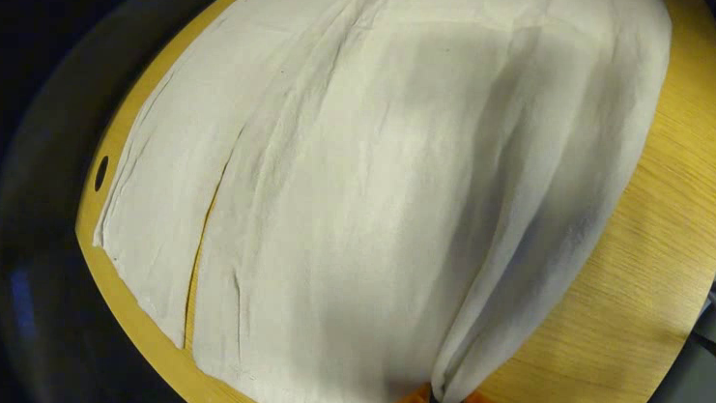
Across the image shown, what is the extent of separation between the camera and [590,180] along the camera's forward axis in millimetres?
107

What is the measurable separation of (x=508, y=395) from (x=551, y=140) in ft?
0.461

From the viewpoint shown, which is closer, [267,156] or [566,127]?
[566,127]

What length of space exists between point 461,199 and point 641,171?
9.3cm

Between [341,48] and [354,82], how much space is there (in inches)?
1.46

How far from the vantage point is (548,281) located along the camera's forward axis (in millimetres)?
108

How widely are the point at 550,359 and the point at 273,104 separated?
0.738 ft

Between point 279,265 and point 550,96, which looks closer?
point 550,96

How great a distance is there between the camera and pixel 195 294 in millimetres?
193

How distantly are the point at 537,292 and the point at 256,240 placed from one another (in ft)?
0.496

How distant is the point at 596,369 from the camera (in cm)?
9.1

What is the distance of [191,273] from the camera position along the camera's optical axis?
0.640 feet

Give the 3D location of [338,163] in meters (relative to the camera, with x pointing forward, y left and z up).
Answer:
(0.160, 0.011, 0.022)

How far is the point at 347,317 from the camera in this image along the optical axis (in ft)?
0.471

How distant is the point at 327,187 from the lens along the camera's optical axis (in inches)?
6.31

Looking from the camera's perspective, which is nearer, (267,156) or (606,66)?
(606,66)

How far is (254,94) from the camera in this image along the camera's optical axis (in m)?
0.199

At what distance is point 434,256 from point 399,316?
0.036 metres

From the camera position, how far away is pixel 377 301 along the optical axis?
5.45 inches

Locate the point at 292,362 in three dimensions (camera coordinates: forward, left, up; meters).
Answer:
(0.153, 0.044, -0.099)

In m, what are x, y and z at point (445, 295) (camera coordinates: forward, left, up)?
(0.127, -0.038, -0.047)
